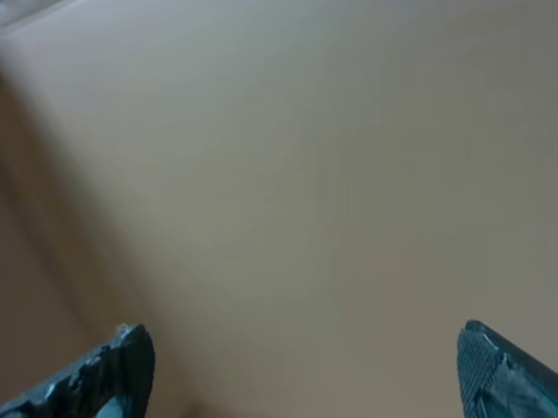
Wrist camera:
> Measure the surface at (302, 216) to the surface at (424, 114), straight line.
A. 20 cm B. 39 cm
A.
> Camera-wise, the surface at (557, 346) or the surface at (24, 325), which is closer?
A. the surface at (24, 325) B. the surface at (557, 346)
B.
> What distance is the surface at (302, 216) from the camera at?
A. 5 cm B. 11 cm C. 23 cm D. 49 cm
D.
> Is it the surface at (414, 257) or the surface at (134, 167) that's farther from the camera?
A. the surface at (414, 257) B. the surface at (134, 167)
B.
